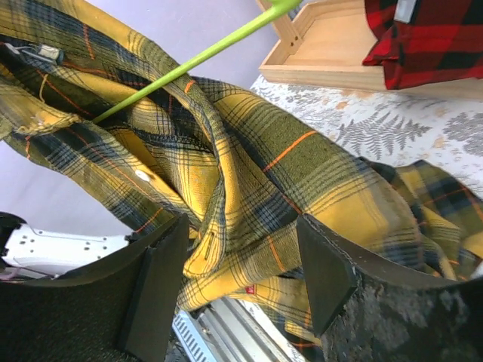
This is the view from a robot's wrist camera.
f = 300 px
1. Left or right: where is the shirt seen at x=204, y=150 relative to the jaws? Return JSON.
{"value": "left"}
